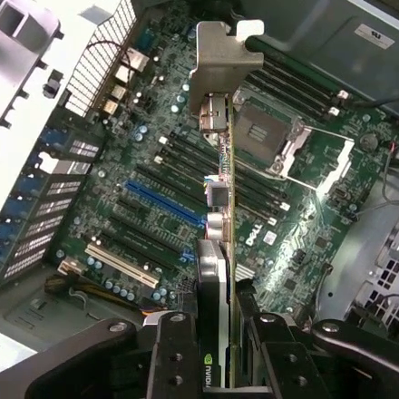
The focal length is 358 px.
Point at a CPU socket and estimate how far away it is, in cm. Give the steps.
Position in the image: (269, 132)
Edge pixels: (247, 153), (268, 113)
Apparent size = √((268 - 247)² + (153 - 113)²) = 45 px
Real size ≈ 4.9 cm
Distance = focal length · real size / apparent size = 358 · 4.9 / 45 = 39.0 cm
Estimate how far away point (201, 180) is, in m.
0.391
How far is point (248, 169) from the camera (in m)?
0.393
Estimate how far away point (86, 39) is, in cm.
24.2
